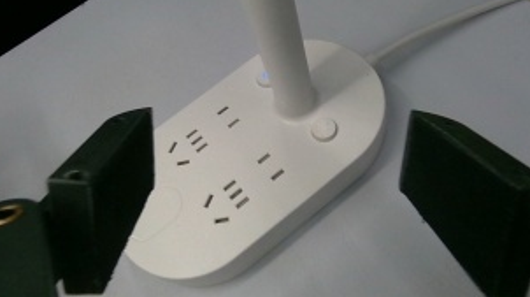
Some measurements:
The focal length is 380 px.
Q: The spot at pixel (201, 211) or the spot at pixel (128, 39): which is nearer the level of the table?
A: the spot at pixel (128, 39)
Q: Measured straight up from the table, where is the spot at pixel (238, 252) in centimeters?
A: 3.0 cm
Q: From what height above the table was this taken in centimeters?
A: 22.5 cm
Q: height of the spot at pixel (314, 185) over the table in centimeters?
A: 3.0 cm
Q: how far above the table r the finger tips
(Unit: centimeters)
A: 12.9 cm
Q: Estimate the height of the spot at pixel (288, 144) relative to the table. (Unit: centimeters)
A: 3.0 cm
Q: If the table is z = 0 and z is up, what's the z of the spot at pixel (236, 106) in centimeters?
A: 3.0 cm
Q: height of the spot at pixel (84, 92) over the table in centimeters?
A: 0.0 cm
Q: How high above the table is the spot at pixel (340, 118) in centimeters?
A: 3.1 cm
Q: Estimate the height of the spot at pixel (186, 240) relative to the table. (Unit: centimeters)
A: 3.0 cm
